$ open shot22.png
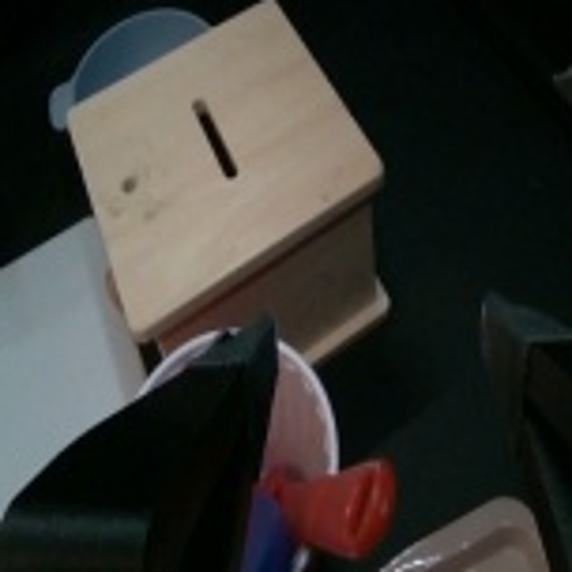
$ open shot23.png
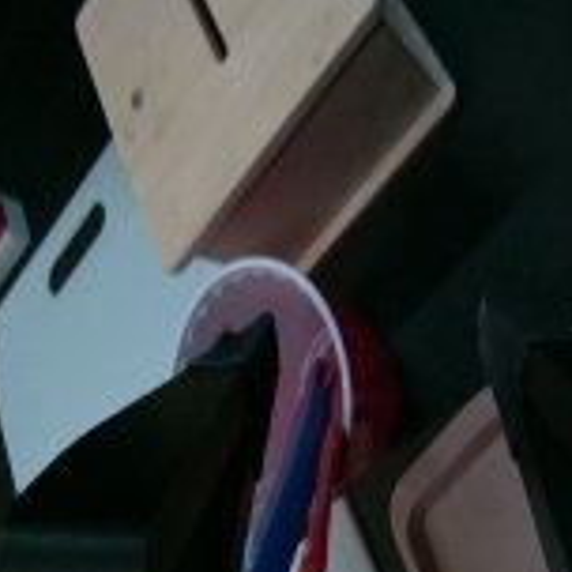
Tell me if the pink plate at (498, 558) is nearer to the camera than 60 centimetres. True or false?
True

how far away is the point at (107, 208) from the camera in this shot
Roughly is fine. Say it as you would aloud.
Forty-nine centimetres

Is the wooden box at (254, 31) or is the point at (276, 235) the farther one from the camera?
The point at (276, 235)

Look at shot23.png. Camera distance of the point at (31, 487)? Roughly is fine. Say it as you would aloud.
Eight centimetres

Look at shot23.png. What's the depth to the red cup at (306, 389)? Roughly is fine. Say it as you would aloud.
Thirty centimetres

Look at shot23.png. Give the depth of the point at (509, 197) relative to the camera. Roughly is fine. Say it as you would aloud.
Thirty-one centimetres

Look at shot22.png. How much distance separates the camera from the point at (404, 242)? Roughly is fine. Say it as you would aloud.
Forty-three centimetres

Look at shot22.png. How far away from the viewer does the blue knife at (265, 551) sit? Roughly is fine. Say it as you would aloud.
Twenty-one centimetres

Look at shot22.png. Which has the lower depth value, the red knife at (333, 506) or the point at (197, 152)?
The red knife at (333, 506)

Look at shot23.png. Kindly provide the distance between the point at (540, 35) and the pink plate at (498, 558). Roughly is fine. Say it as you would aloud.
Twenty-one centimetres

